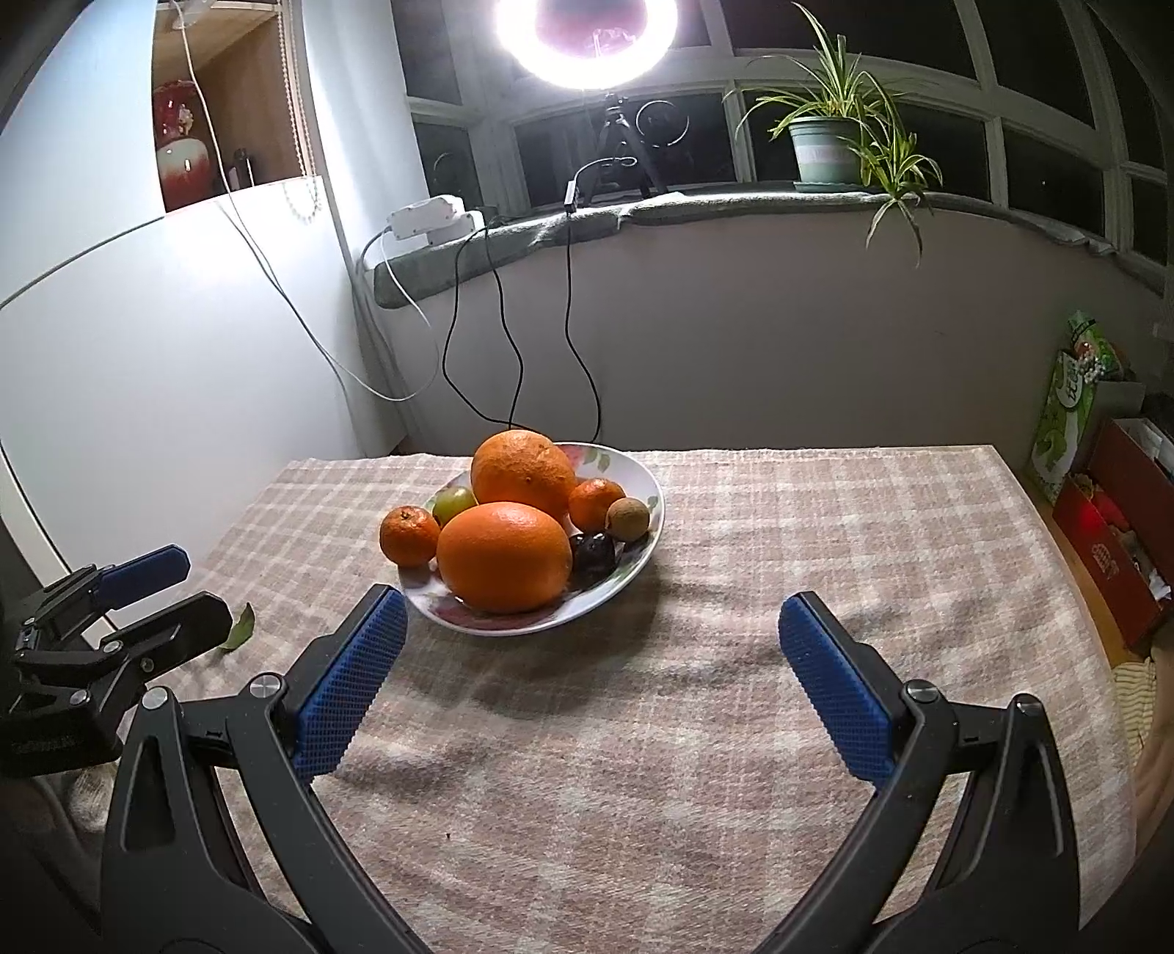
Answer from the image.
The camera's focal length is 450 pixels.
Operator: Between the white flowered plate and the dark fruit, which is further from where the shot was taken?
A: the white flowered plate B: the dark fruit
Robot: A: the white flowered plate
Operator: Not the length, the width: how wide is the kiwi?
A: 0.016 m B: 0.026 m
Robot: B: 0.026 m
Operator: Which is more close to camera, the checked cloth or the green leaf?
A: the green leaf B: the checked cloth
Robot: B: the checked cloth
